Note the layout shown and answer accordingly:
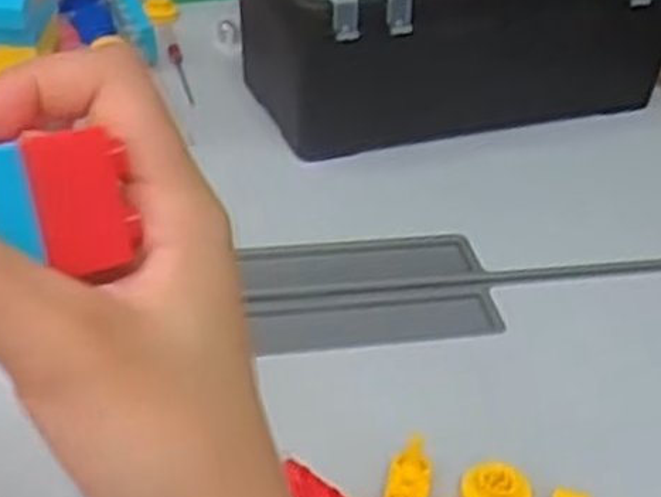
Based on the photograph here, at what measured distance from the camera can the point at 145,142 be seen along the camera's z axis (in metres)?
0.25

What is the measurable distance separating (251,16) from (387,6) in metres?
0.13

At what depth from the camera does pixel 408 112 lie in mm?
714

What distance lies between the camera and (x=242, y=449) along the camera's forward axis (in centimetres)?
23.5

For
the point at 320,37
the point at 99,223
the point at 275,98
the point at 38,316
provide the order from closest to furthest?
1. the point at 38,316
2. the point at 99,223
3. the point at 320,37
4. the point at 275,98

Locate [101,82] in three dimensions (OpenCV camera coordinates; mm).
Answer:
(-54, -39, 249)

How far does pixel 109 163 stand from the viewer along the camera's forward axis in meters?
0.23

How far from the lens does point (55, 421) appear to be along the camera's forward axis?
21.4 cm

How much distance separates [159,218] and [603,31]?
22.25 inches

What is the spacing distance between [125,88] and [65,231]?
0.132ft

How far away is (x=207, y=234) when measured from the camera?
24.9 cm

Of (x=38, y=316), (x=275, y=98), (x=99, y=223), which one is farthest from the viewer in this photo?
(x=275, y=98)

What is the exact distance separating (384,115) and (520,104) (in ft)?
0.39

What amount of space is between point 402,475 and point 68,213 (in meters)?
0.29

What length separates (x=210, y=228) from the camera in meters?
0.25

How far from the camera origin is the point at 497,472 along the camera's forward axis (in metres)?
0.49

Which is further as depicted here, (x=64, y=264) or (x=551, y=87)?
(x=551, y=87)

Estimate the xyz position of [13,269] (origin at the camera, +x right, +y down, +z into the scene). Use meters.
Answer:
(-0.064, 0.004, 0.213)

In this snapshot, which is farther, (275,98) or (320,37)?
(275,98)

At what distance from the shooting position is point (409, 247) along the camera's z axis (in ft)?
2.18

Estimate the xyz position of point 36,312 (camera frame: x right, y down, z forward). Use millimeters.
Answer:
(-60, 13, 212)

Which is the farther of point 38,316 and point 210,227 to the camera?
point 210,227

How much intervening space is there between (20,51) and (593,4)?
380mm
